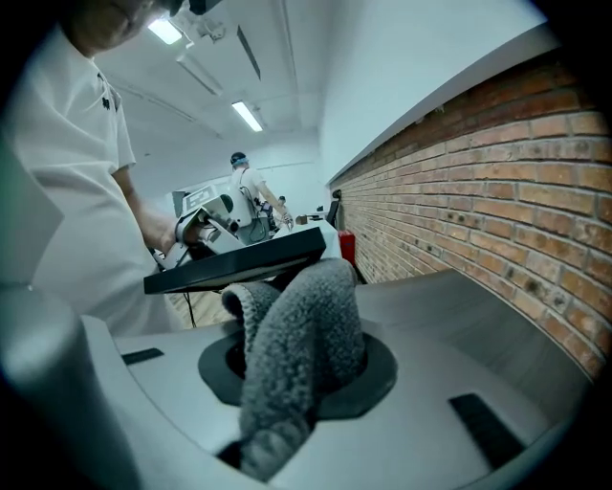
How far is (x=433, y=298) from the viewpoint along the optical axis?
344 millimetres

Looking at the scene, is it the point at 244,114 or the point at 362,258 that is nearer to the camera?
the point at 362,258

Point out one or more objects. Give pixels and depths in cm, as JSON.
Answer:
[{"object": "grey fluffy cloth", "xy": [296, 344], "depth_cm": 5.8}]

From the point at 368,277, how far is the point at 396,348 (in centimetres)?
147.2

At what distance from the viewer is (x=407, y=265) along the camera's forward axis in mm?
823

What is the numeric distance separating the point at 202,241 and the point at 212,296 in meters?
2.055

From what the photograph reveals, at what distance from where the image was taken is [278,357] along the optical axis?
0.054 metres

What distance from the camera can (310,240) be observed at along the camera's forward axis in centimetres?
8.8

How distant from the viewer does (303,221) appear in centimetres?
191.2

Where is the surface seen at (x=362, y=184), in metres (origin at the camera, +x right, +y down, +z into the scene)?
(0.665, -0.648, 1.496)

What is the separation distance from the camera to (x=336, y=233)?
4.388 feet

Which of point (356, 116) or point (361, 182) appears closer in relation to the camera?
point (356, 116)

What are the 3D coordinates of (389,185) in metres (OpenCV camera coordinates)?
(0.644, -0.425, 0.951)

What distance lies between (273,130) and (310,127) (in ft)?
3.572

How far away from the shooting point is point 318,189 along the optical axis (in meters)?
3.939

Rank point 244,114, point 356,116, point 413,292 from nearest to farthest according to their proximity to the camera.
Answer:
point 413,292 → point 356,116 → point 244,114

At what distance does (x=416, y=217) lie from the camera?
70.5 cm

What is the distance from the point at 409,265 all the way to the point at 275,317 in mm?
1016
